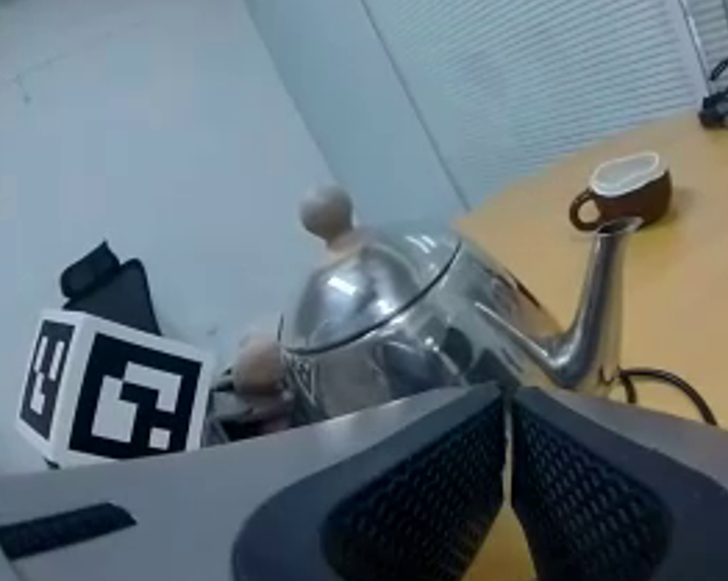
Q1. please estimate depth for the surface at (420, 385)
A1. 158 millimetres

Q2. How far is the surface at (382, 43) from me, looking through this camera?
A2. 1436 millimetres

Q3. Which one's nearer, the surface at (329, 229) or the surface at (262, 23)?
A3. The surface at (329, 229)

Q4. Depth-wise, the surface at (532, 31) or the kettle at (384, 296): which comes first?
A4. The kettle at (384, 296)

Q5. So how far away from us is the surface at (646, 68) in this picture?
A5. 713 millimetres

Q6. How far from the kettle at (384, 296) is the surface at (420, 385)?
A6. 35 millimetres

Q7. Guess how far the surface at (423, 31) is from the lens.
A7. 1226 millimetres

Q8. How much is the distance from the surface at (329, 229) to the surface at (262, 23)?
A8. 2515 millimetres

